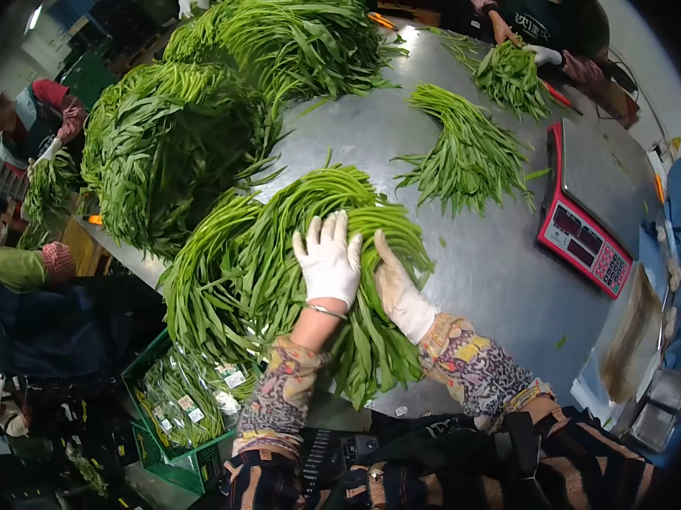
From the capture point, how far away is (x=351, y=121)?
0.534 metres

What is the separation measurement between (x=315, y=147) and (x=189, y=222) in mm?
314

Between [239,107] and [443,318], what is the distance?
534 millimetres

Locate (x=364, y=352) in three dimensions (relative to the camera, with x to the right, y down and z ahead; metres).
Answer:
(0.036, 0.140, 0.358)

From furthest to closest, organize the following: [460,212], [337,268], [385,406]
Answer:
[460,212] → [385,406] → [337,268]

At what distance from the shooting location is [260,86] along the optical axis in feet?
1.769

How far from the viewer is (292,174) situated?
1.694ft

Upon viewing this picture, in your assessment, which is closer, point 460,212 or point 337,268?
point 337,268

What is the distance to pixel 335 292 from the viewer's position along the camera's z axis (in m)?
0.332

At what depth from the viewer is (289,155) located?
533 millimetres

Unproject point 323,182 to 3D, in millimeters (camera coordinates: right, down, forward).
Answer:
(-27, -122, 431)

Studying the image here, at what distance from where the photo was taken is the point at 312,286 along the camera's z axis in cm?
35.0

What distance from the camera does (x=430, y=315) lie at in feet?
1.073

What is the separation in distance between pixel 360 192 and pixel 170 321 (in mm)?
423

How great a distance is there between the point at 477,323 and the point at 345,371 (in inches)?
9.55

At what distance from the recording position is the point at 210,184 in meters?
0.496

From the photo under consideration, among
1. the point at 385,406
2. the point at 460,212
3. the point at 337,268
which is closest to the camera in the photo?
the point at 337,268

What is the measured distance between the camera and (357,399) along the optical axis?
0.395 m

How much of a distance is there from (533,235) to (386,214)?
0.317 meters

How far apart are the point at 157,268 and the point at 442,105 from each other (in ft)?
2.445

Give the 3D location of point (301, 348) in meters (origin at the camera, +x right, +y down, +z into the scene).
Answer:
(-0.047, 0.114, 0.301)

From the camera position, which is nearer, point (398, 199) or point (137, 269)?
point (398, 199)
